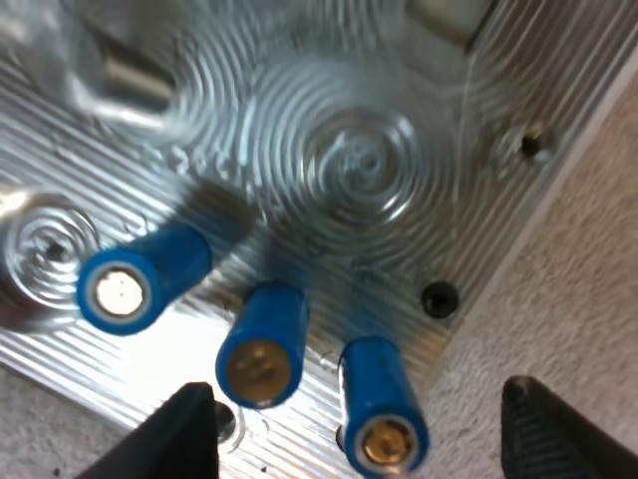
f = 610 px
1. Please report the distance between the lens and the cells at (261, 349). Reply in plain English.
The camera is 125 millimetres from the cells at (261, 349).
2. If you measured straight from the cells at (261, 349) to the spot at pixel (66, 364) with a ruler, what would you get? Reply in plain English.
It's about 73 millimetres.
3. Is the spot at pixel (66, 364) nearer than 90 millimetres to the camera or not?
no
4. Can you tell me whether the spot at pixel (567, 76) or the spot at pixel (480, 431) is closer to the camera? Reply in plain English.
The spot at pixel (567, 76), it seems.
5. Between the spot at pixel (245, 319) and the spot at pixel (238, 237), which is further from where the shot was taken? Reply in plain English.
The spot at pixel (238, 237) is further away.
6. How far is the spot at pixel (567, 76) away from the spot at pixel (245, 319)? Reply in plain English.
~99 millimetres
